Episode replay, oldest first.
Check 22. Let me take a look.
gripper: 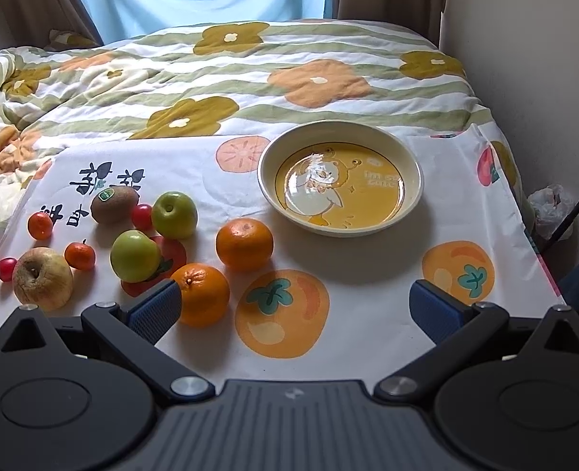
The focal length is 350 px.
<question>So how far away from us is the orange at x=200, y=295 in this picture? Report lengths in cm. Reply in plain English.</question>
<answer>Depth: 30.3 cm.</answer>
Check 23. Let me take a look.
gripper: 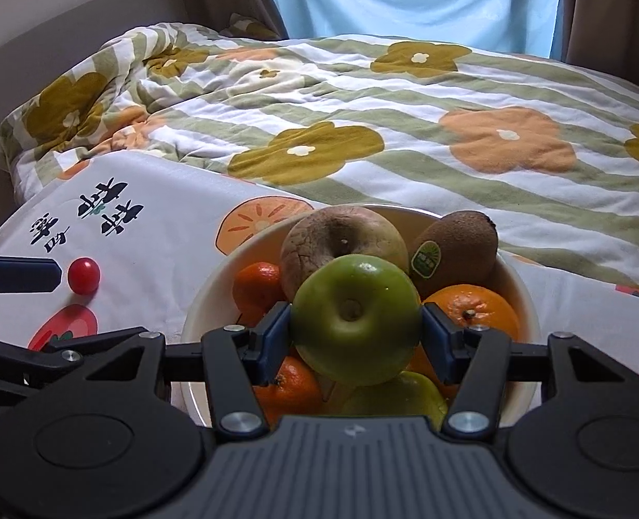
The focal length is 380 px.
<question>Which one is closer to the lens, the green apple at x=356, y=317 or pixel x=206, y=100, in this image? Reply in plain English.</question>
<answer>The green apple at x=356, y=317 is in front.</answer>
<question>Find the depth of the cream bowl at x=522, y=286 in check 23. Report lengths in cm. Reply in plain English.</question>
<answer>Its depth is about 19.6 cm.</answer>
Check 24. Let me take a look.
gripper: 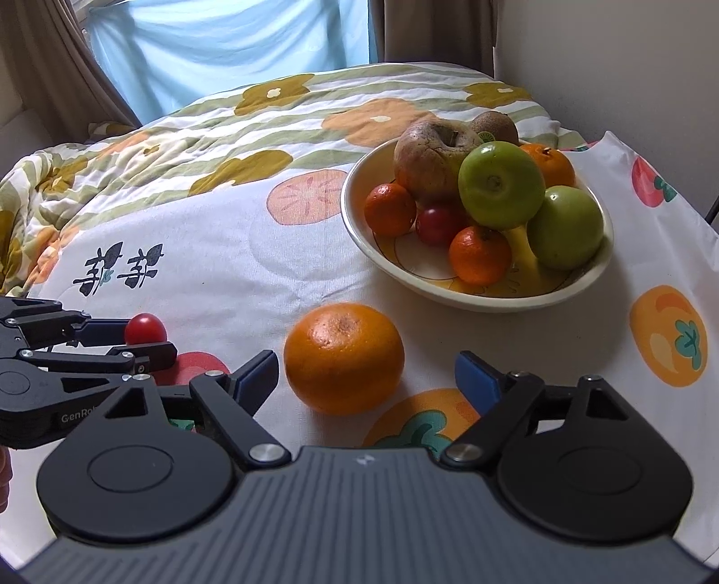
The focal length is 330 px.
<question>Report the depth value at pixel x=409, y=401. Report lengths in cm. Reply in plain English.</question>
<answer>About 16.5 cm from the camera.</answer>
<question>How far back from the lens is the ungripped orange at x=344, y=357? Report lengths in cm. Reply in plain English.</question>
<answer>I'd estimate 13.6 cm.</answer>
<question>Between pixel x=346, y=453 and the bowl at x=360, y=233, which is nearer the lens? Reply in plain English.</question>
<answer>It looks like pixel x=346, y=453 is nearer.</answer>
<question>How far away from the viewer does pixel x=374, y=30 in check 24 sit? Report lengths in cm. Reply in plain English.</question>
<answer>I'd say 113.5 cm.</answer>
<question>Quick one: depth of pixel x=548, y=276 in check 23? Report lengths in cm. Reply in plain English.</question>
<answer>23.8 cm from the camera.</answer>
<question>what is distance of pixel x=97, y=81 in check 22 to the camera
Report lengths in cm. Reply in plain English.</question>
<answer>100.4 cm, roughly.</answer>
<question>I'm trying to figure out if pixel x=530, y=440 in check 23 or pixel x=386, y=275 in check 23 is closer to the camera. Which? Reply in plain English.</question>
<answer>That would be pixel x=530, y=440 in check 23.</answer>
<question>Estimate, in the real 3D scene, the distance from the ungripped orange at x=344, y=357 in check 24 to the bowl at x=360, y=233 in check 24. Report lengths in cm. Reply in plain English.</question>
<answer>roughly 8.6 cm</answer>
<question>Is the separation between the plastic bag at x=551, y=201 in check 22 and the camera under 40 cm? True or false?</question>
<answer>False</answer>
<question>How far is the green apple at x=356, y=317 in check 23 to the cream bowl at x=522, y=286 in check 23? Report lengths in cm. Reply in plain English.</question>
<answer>The distance is about 12.5 cm.</answer>
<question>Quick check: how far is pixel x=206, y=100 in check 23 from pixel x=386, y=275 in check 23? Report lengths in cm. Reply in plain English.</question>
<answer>Best guess: 106.5 cm.</answer>
